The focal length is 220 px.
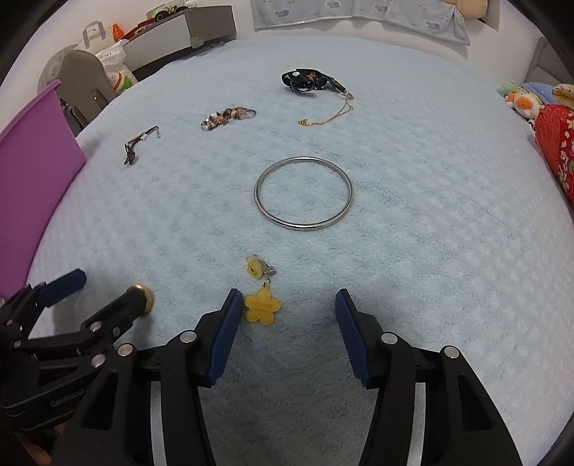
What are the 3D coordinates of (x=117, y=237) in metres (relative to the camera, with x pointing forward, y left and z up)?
(0.149, 0.149, 0.006)

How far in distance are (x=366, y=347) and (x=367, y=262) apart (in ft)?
0.205

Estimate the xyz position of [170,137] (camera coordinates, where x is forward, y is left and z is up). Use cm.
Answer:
(22.3, 14.8, 13.4)

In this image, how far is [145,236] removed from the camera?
0.146 metres

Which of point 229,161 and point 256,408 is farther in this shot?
point 229,161

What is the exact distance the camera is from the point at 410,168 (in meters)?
0.164

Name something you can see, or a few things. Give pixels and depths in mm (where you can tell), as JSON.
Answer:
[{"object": "yellow flower charm", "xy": [262, 304], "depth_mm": 114}, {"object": "silver bangle", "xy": [303, 191]}]

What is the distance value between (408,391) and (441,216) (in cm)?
13.6

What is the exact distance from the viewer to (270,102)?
24.1 cm

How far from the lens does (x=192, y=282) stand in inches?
4.94

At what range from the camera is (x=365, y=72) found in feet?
1.039

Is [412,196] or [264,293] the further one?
[412,196]

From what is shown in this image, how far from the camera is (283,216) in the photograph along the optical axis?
14.5cm

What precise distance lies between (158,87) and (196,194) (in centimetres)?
53.5

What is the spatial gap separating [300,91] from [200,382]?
32.1 centimetres

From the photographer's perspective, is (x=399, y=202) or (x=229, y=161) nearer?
(x=399, y=202)

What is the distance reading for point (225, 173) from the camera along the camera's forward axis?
0.568 feet

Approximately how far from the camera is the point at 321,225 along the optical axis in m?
0.138
